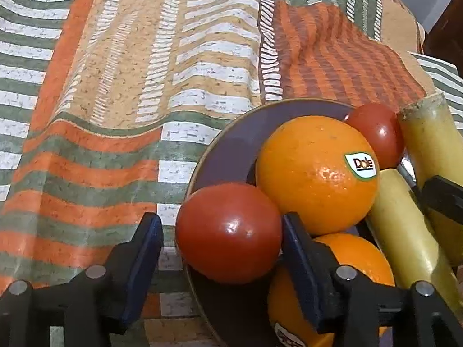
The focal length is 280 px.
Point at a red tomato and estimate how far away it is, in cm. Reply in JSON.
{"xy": [227, 235], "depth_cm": 9.7}
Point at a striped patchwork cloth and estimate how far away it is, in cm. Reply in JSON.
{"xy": [65, 110], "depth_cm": 15.4}
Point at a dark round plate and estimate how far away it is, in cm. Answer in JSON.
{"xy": [235, 310], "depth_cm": 11.4}
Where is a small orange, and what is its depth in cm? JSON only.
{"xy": [315, 167], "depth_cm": 11.5}
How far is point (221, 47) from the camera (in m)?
0.195
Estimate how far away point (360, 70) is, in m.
0.231
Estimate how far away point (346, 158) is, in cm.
11.5
